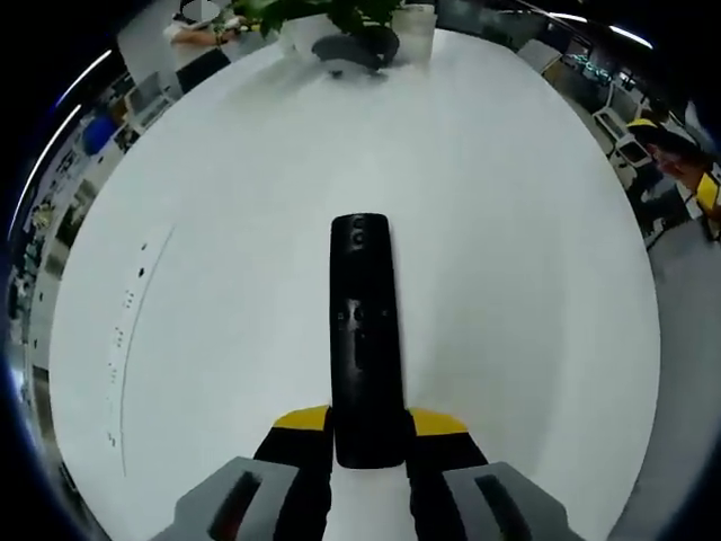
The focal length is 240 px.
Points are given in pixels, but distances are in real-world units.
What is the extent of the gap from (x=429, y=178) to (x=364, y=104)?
155 mm

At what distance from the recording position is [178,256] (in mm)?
164

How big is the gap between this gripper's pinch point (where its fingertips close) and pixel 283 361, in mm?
54

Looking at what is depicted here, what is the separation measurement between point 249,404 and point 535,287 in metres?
0.213

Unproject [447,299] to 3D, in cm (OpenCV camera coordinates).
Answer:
(4.8, 0.6, 14.6)

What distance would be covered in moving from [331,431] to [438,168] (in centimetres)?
20.8

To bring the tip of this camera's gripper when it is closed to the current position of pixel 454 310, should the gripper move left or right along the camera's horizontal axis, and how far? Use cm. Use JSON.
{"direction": "right", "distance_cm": 5.4}

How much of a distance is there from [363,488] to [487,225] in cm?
20.1

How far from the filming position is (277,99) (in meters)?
0.250

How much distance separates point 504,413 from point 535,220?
157mm

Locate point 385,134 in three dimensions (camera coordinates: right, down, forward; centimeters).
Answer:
(1.4, -15.5, 20.2)

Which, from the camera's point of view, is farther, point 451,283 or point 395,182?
point 395,182

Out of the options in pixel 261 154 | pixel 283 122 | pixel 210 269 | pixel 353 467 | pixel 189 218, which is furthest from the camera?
pixel 283 122

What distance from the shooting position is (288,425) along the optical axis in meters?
0.081

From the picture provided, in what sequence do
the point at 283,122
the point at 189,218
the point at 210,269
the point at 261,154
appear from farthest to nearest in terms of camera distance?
1. the point at 283,122
2. the point at 261,154
3. the point at 189,218
4. the point at 210,269

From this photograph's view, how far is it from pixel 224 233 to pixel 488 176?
237 mm

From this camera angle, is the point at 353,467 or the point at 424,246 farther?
the point at 424,246

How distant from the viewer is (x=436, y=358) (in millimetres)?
134

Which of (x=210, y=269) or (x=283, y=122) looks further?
(x=283, y=122)

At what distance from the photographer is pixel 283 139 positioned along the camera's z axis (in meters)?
0.207

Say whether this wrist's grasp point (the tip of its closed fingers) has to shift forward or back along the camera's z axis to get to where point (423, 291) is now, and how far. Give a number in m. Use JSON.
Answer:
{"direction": "forward", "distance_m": 0.023}

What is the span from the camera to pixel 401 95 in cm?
23.7

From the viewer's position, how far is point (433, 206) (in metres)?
0.169

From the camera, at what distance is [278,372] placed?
13.3 cm

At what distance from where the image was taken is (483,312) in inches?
5.58

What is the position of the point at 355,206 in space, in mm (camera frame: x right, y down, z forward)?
(-12, -62, 171)

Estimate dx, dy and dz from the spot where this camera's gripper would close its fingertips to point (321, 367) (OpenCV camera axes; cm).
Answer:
(-2.7, -0.4, 1.0)
